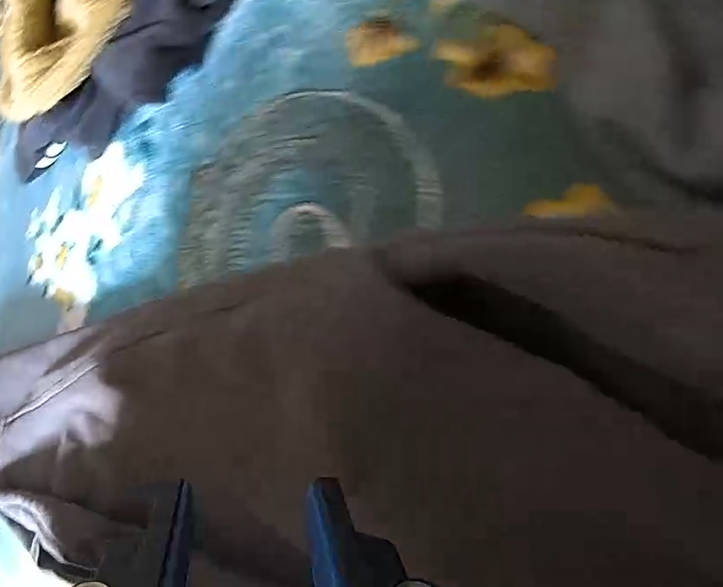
<question>does the spot at pixel x=552, y=168 sit closer to the lens than the spot at pixel x=211, y=7 does
True or false?</question>
<answer>true</answer>
<question>does the spot at pixel x=503, y=125 sit closer to the lens than the spot at pixel x=294, y=7 does
True or false?</question>
<answer>true</answer>
<question>does the spot at pixel x=278, y=229 sit closer to the lens than the spot at pixel x=597, y=128 does
True or false?</question>
<answer>false</answer>
<question>Compute the depth of the spot at pixel x=247, y=252 in camera coordinates.</question>
<answer>245 millimetres</answer>
